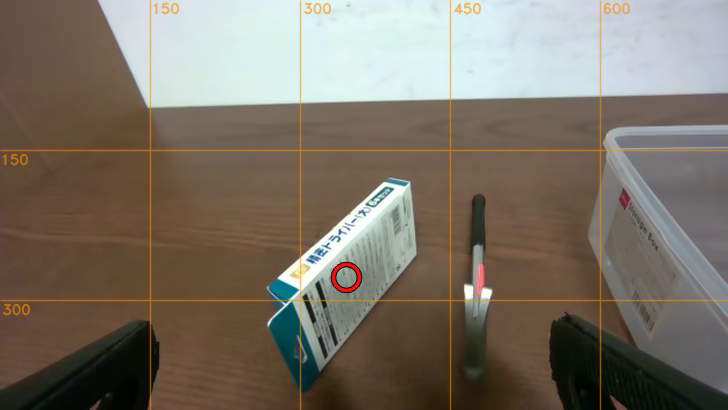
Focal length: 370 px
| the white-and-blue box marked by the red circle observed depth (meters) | 0.244 |
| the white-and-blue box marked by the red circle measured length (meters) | 0.146 |
